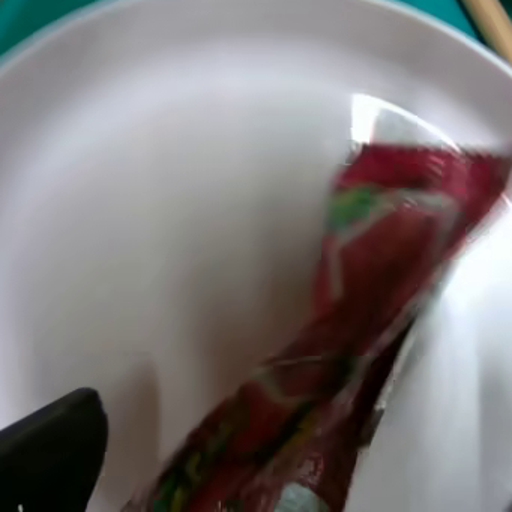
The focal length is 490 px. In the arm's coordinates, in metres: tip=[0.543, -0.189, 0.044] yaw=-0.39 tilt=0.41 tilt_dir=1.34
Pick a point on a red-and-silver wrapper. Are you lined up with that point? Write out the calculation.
Red-and-silver wrapper: pixel (389, 289)
Where the gripper would land: (319, 409)
Offset right in the image ≈ 0.014 m
Offset up in the image ≈ 0.023 m
Image right, in the arm's axes = (cos(yaw), sin(yaw)) = (cos(-0.39), sin(-0.39)) = (0.925, -0.380)
Image up, in the arm's axes = (-sin(yaw), cos(yaw)) = (0.380, 0.925)
Move = offset right × image right + offset up × image up = 0.014 × (0.925, -0.380) + 0.023 × (0.380, 0.925) = (0.022, 0.016) m
Goal = tip + move = (0.543, -0.189) + (0.022, 0.016) = (0.565, -0.173) m
Distance to move = √(0.022² + 0.016²) = 0.027 m
Lined up (within 0.02 m)? 0.027 ≥ 0.02, so no
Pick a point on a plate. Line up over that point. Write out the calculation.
Plate: pixel (113, 227)
Where the gripper would land: (319, 409)
Offset right in the image ≈ -0.060 m
Offset up in the image ≈ 0.036 m
Image right, in the arm's axes = (cos(yaw), sin(yaw)) = (cos(-0.39), sin(-0.39)) = (0.925, -0.380)
Image up, in the arm's axes = (-sin(yaw), cos(yaw)) = (0.380, 0.925)
Move = offset right × image right + offset up × image up = -0.060 × (0.925, -0.380) + 0.036 × (0.380, 0.925) = (-0.042, 0.056) m
Goal = tip + move = (0.543, -0.189) + (-0.042, 0.056) = (0.501, -0.133) m
Distance to move = √((-0.042)² + 0.056²) = 0.070 m
Lined up already (within 0.02 m)? 0.070 ≥ 0.02, so no
